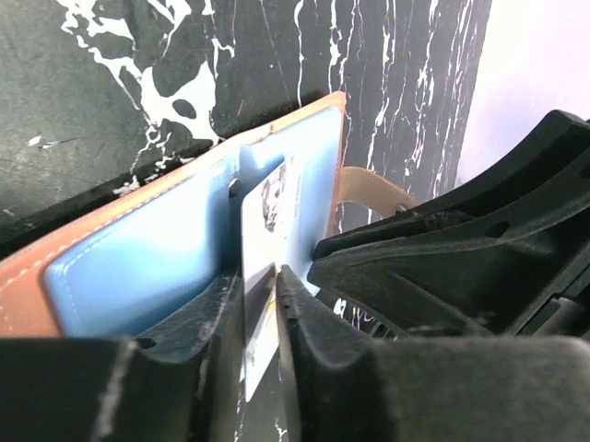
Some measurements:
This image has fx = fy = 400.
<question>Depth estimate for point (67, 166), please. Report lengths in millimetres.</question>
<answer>About 85 millimeters.</answer>
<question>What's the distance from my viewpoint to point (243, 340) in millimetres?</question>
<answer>Somewhere near 135 millimeters.</answer>
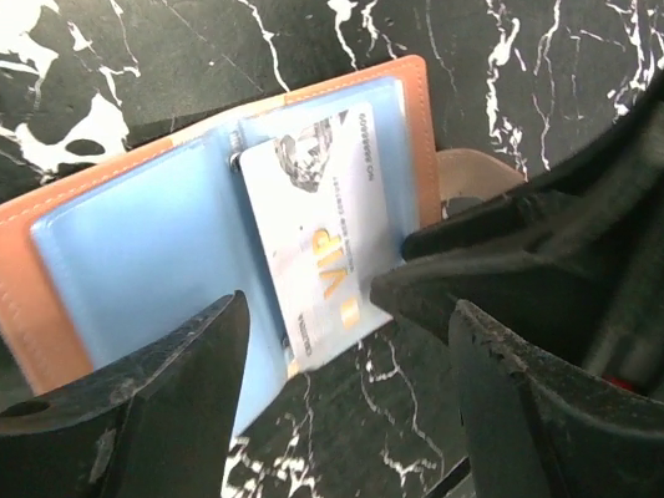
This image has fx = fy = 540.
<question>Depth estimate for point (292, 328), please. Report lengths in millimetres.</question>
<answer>About 190 millimeters.</answer>
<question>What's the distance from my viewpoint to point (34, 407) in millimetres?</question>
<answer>Somewhere near 76 millimeters.</answer>
